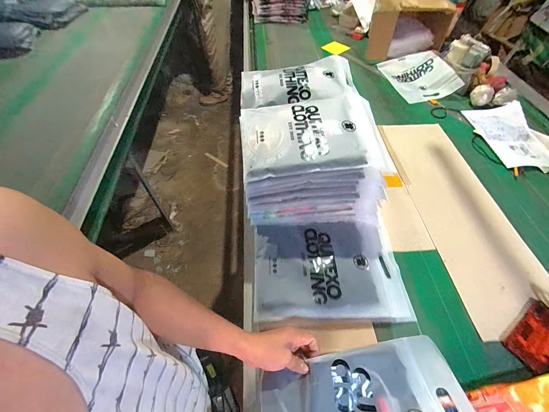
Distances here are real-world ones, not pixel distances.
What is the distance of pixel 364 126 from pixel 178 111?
2287 millimetres

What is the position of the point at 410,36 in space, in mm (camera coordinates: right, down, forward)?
(752, -938, 1388)

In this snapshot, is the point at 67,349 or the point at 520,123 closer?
the point at 67,349

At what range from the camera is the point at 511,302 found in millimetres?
607

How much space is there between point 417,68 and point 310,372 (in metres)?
1.456

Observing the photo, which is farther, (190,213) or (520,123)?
(190,213)

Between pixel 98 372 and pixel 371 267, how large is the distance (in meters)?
0.562

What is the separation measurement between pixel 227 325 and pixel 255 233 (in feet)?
0.886

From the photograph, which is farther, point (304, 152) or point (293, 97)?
point (293, 97)

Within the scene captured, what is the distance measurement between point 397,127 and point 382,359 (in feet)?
2.853

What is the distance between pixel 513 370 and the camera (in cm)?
52.3

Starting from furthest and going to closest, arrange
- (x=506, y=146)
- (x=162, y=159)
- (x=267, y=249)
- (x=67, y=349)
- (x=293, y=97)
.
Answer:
(x=162, y=159) → (x=506, y=146) → (x=293, y=97) → (x=267, y=249) → (x=67, y=349)

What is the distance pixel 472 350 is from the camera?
0.556 m

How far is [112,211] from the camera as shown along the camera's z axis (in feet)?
5.196

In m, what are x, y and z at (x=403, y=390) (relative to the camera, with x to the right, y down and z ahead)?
(0.223, 0.317, 0.431)

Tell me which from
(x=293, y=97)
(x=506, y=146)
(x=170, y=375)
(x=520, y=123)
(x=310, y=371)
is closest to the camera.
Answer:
(x=170, y=375)

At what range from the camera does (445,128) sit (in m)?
1.028

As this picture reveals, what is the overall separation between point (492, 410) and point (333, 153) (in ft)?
1.920

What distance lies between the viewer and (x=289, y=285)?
59.1 centimetres

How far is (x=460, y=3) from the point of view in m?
1.491

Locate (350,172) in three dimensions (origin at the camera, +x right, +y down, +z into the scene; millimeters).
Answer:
(174, -77, 577)

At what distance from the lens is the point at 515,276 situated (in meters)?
0.653

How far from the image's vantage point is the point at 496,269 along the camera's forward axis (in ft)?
2.187
